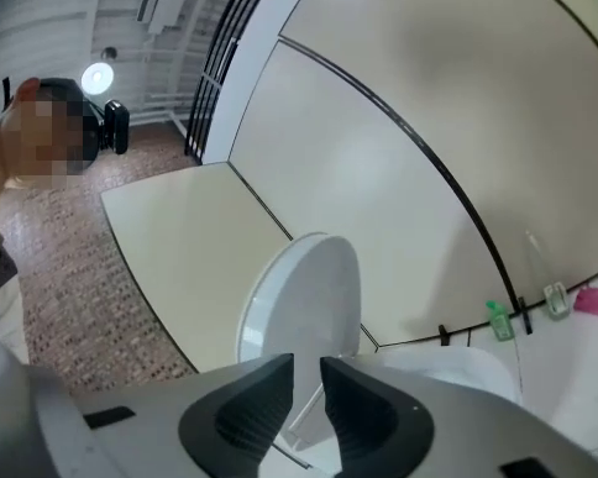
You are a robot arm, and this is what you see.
The z-distance from the camera to the spot at pixel (376, 134) is 69.1 cm.
In camera coordinates, the spot at pixel (267, 134) has a depth of 103.1 cm.
The depth of the spot at pixel (413, 141) is 61.5 cm.
The depth of the spot at pixel (462, 316) is 68.3 cm.
The range from the camera to the spot at pixel (240, 241) is 103.4 cm.
